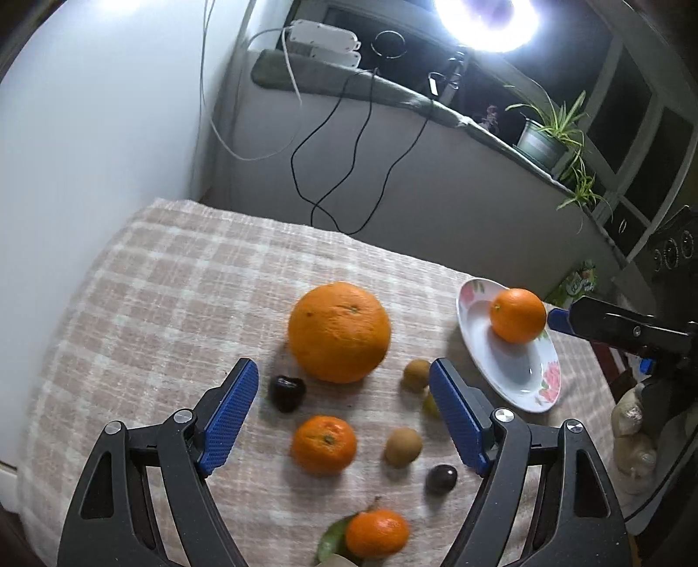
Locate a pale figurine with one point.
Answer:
[633, 436]

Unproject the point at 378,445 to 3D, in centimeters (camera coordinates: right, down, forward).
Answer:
(2.5, 11.1, 16.9)

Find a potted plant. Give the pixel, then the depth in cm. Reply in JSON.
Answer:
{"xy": [550, 135], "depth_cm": 46.3}

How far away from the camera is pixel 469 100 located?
94.4 centimetres

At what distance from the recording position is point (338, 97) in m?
0.40

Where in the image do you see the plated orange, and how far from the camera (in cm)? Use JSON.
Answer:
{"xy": [518, 315], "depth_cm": 24.6}

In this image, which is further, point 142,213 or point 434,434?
point 142,213

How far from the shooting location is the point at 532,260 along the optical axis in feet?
2.33

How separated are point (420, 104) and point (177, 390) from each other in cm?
56.0

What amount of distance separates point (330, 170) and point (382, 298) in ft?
1.14

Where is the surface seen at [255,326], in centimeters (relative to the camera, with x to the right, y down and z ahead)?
(-7.0, 2.9, 20.2)

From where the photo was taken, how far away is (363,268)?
0.29 m

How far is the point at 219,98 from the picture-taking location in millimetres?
371

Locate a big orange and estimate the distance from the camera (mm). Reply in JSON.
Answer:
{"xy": [339, 332], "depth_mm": 165}

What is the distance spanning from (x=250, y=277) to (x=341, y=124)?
0.37m

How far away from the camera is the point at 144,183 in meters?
0.25

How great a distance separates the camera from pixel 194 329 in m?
0.18

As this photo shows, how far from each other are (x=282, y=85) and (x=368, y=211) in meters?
0.34

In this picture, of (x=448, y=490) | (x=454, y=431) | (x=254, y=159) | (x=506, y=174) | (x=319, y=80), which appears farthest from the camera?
(x=506, y=174)

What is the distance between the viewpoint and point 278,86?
1.231 ft

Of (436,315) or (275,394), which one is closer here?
(275,394)

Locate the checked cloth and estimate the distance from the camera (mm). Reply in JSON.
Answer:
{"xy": [175, 284], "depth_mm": 198}
